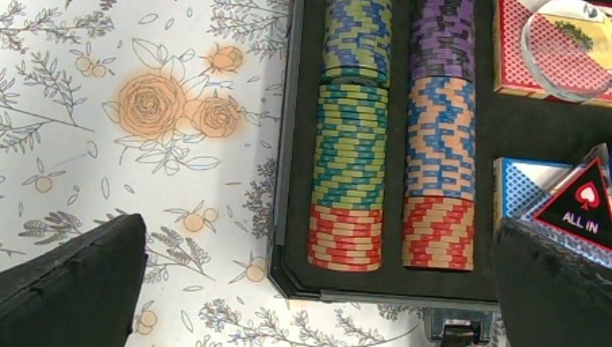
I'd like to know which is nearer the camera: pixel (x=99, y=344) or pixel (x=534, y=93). Pixel (x=99, y=344)
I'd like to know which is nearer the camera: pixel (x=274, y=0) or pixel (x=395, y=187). Pixel (x=395, y=187)
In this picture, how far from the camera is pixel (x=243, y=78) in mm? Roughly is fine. 372mm
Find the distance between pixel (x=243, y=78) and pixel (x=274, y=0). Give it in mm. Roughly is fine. 60mm
